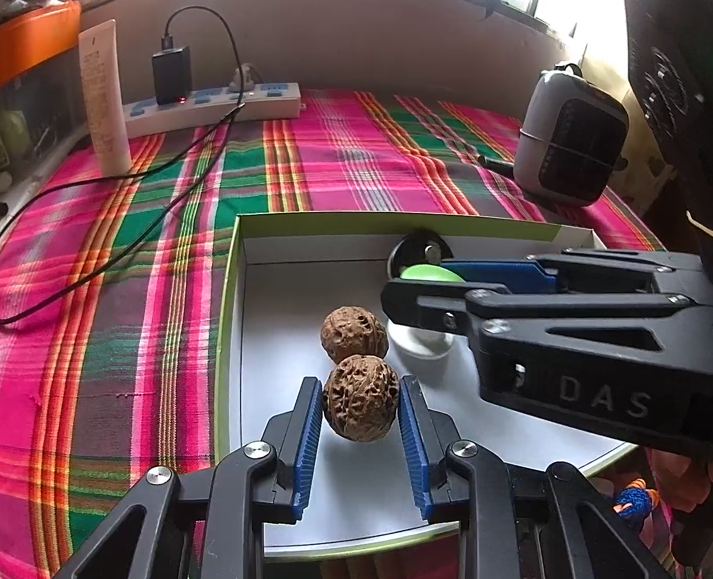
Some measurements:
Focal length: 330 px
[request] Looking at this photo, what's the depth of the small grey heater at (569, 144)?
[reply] 235 mm from the camera.
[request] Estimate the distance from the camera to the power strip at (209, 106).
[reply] Somewhere near 293 mm.
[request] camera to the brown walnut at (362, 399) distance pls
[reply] 104 mm or so.
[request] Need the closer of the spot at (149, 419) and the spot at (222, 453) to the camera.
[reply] The spot at (222, 453), it seems.
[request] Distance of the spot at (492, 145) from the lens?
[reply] Maybe 366 mm.
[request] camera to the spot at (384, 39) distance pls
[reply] 415 mm, roughly.
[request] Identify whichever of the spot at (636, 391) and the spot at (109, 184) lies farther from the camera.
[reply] The spot at (109, 184) is further away.
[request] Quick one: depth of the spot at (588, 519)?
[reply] It's roughly 46 mm from the lens.
